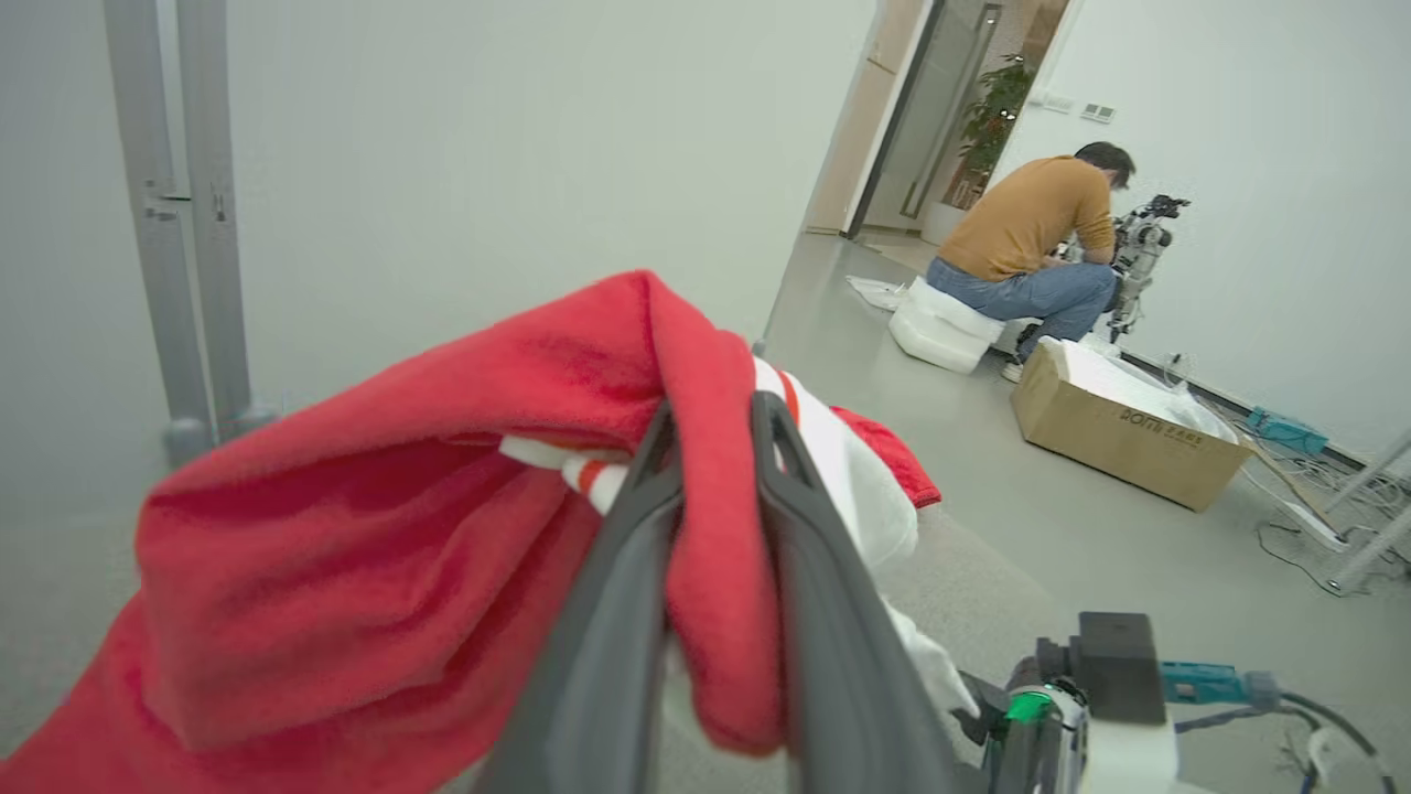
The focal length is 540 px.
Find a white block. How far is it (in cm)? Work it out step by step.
Location: (936, 331)
Endpoints: (896, 305), (983, 354)
Size in pixels = sqrt((983 - 896)^2 + (354 - 305)^2) = 100 px
Actual size ≈ 39.3 cm
Depth = focal length * actual size / size in pixels = 540 * 39.3 / 100 = 212.2 cm
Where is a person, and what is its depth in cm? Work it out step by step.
Location: (1036, 237)
Endpoints: (998, 183), (1102, 312)
Size in pixels = sqrt((1102 - 998)^2 + (312 - 183)^2) = 166 px
Actual size ≈ 62.6 cm
Depth = focal length * actual size / size in pixels = 540 * 62.6 / 166 = 203.6 cm
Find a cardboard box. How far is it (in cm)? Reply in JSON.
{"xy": [1113, 447], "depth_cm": 166.3}
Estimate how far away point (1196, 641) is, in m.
1.13
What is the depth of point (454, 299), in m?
0.73
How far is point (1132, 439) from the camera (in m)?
1.63
